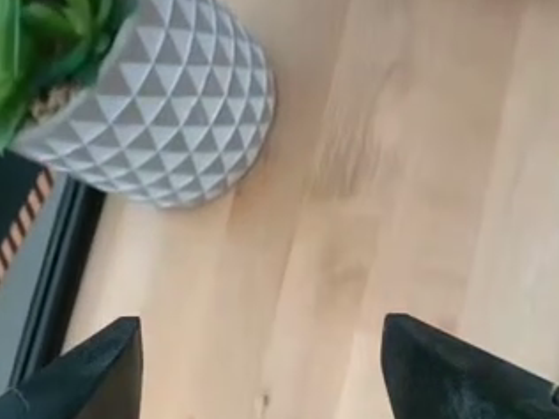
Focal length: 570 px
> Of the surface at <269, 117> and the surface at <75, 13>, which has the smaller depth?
the surface at <75, 13>
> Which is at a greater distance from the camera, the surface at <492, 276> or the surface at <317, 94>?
the surface at <317, 94>
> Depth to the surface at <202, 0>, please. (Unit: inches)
approximately 11.3 inches
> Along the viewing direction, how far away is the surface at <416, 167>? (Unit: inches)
approximately 11.6 inches
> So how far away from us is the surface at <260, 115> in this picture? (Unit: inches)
approximately 13.0 inches
